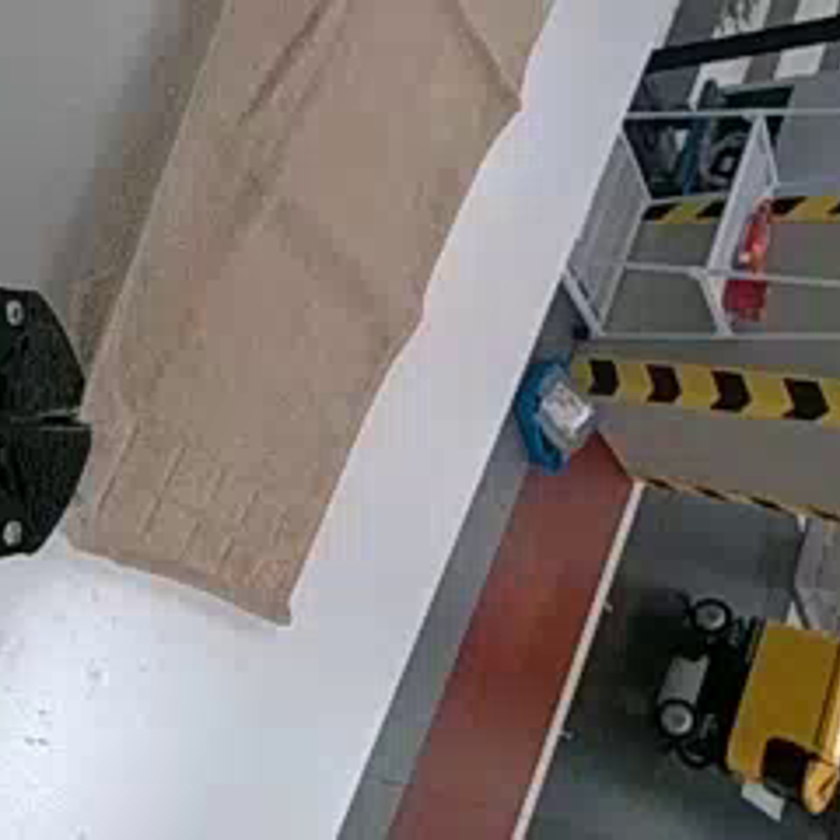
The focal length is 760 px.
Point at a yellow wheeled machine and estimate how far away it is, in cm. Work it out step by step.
Location: (757, 698)
Edge pixels: (736, 774), (790, 626)
Size in the image = √((790 - 736)² + (774 - 626)²) = 158 px
Real size ≈ 72.7 cm
Depth = focal length × real size / size in the image = 760 × 72.7 / 158 = 349.7 cm
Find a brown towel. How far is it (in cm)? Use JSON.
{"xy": [355, 96], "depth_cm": 44.5}
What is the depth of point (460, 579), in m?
2.134
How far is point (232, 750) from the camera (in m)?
0.444
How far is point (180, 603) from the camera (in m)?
0.403
